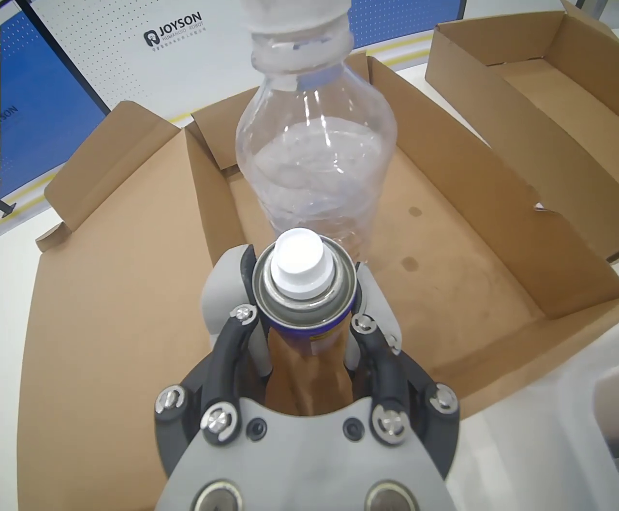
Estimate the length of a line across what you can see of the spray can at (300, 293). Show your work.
Physical size ≈ 4.9 cm
Edges: (270, 325), (344, 250)
Size in the image = √((344 - 270)² + (325 - 250)²) = 105 px
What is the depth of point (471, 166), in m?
0.193
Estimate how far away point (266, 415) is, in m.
0.062
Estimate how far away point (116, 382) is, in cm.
17.2
